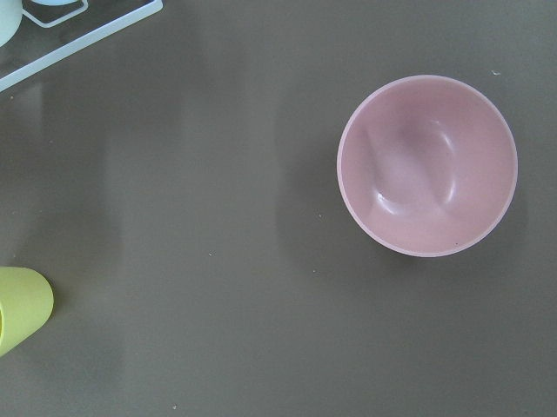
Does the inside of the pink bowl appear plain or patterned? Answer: The inside of the pink bowl appears plain, with a smooth, slightly glossy finish.
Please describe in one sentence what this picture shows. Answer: The picture shows an empty pink bowl on a grey surface, with a yellow cup-like object at the left edge and part of a white rack-like object in the top left corner.
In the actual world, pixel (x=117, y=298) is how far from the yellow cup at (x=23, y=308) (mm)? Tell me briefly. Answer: The 3D distance between pixel (x=117, y=298) and the yellow cup at (x=23, y=308) comes to 71 mm.
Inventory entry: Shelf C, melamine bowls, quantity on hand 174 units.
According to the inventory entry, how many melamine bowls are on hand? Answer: The inventory entry records 174 units on hand.
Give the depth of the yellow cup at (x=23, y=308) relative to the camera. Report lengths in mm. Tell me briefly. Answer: Looking through the camera, the yellow cup at (x=23, y=308) is about 296 mm away.
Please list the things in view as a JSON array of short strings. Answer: ["pink bowl", "yellow cup-like object", "white rack-like object", "pale blue or white items at the top left corner", "grey surface"]
